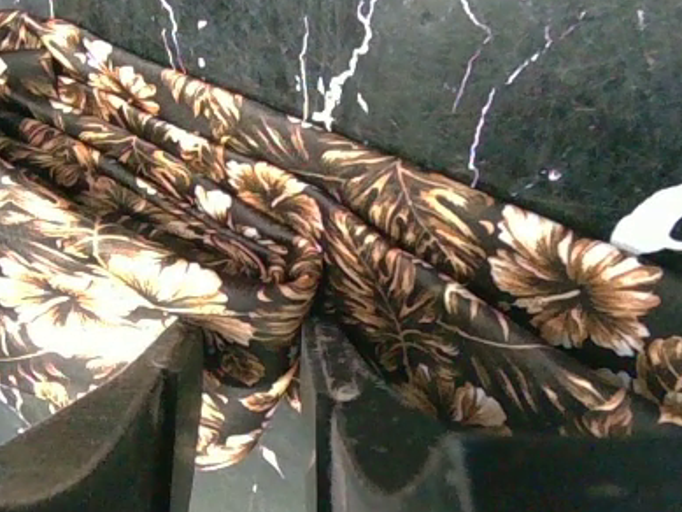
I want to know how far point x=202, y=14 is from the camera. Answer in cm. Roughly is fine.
14 cm.
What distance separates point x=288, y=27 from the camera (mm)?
127 mm.
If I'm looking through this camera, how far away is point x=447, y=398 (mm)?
129 mm.
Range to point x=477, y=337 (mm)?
121 mm.
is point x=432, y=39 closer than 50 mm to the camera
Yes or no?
No.
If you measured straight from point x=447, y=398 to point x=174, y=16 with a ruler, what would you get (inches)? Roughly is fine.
3 in.
